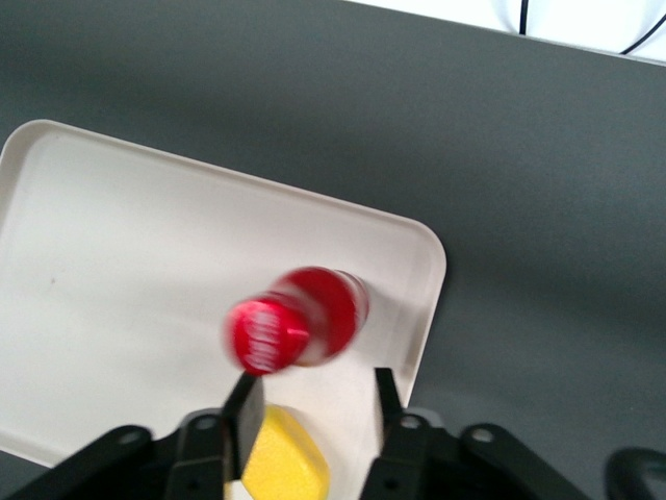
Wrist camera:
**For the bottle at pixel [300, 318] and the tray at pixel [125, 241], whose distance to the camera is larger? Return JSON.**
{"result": "tray"}

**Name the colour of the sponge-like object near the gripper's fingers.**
Yellow

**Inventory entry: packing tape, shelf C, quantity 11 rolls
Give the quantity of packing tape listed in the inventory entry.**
11 rolls

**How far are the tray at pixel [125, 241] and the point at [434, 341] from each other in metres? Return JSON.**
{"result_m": 0.258}

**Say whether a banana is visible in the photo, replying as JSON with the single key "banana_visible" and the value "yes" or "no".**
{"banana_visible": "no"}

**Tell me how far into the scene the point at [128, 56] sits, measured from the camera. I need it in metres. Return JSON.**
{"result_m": 0.334}

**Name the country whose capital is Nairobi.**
Nairobi is the capital of Kenya.

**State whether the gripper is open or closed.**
The gripper is open.

